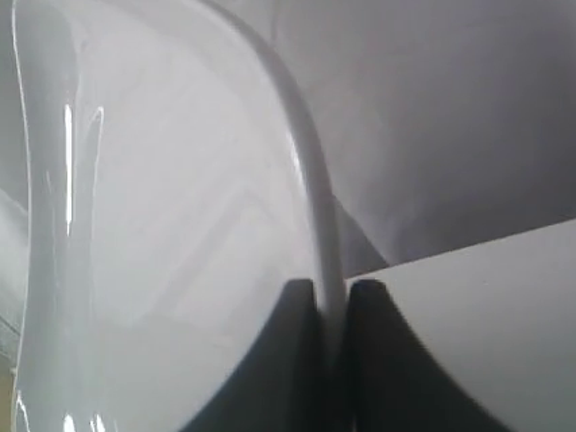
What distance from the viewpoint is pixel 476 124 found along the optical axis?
514 mm

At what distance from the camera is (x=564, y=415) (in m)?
0.377

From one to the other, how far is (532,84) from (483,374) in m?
0.219

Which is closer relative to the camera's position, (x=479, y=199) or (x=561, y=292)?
(x=561, y=292)

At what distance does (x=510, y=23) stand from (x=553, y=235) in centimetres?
15.2

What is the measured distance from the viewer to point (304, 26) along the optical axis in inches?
18.26

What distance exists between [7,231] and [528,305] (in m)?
0.460

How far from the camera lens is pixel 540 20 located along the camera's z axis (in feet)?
1.493

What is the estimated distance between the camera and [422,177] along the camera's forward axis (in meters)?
0.548

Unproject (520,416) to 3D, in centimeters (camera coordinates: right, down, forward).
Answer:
(13.2, 11.3, 38.7)

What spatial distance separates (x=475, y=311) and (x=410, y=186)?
5.64 inches

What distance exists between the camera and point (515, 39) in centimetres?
46.6

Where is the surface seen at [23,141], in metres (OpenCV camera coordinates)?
(-0.211, -0.061, 0.542)

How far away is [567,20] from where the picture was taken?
45.4 cm

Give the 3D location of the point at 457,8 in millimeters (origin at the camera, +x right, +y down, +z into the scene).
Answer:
(119, -145, 452)

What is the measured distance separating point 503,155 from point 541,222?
72 millimetres

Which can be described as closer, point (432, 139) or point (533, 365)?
point (533, 365)

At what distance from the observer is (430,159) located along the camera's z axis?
53.7cm

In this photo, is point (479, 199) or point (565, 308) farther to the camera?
point (479, 199)

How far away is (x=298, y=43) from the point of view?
473mm

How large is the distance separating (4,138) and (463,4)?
0.371 m
